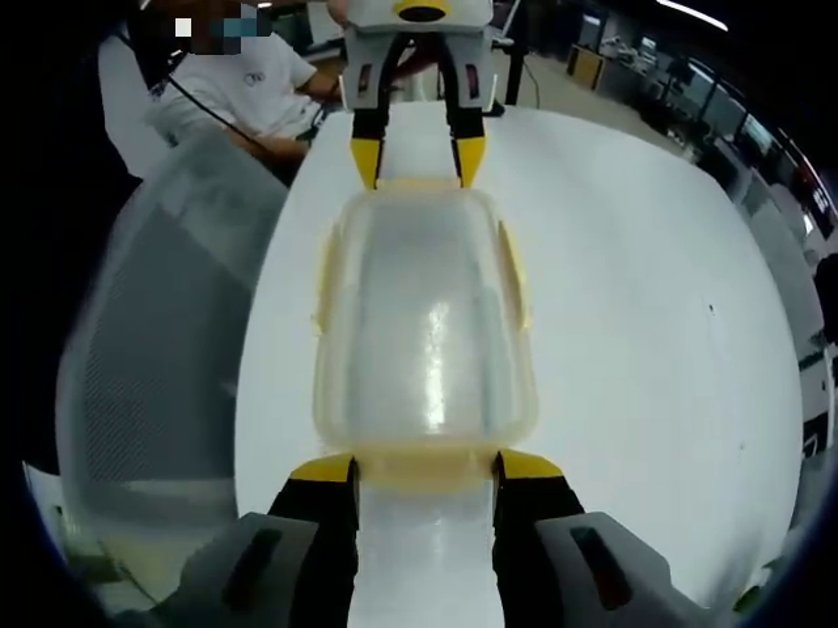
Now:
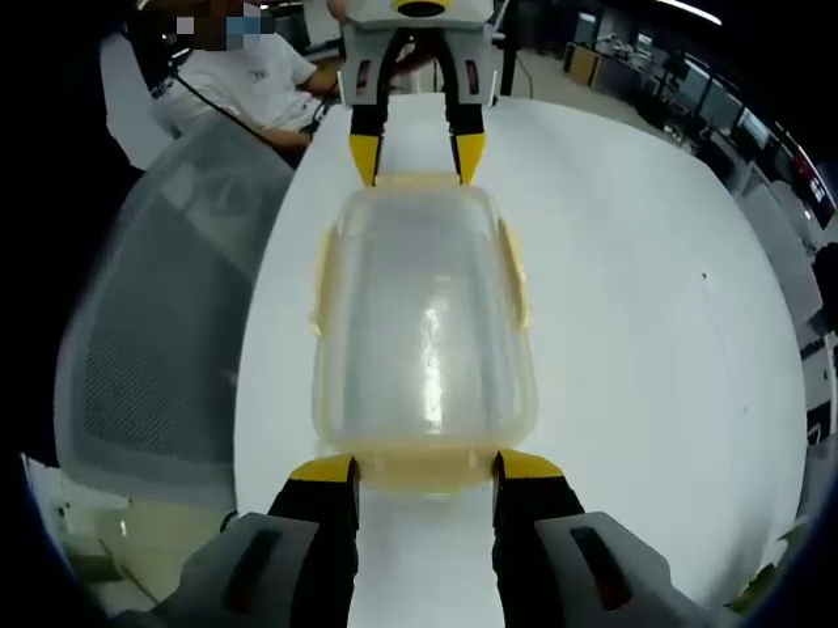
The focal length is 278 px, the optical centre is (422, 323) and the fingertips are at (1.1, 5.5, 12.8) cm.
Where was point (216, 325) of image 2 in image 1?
[216, 337]
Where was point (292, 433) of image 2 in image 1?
[292, 436]
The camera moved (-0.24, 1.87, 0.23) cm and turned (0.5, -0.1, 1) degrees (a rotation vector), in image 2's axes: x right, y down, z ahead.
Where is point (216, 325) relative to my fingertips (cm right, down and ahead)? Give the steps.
Match in image 1: (216, 337)
Lens distortion: too large to triangulate
Depth by eye ≈ 23.2 cm
Right of the camera ≈ -21.5 cm
Down from the camera ≈ 0.2 cm
Offset = (right, down, depth) − fingertips = (-21.5, 0.2, 23.2) − (1.1, 5.5, 12.8) = (-22.6, -5.3, 10.4) cm
If I closed now, would that point be between the fingertips? no
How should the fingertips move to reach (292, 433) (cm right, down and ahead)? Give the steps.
Match in image 1: (292, 436)
Lens distortion: too large to triangulate
Depth by eye ≈ 19.9 cm
Right of the camera ≈ -10.8 cm
Down from the camera ≈ 9.2 cm
Offset = (right, down, depth) − fingertips = (-10.8, 9.2, 19.9) − (1.1, 5.5, 12.8) = (-11.9, 3.7, 7.1) cm
If I closed now, would that point be between the fingertips? no
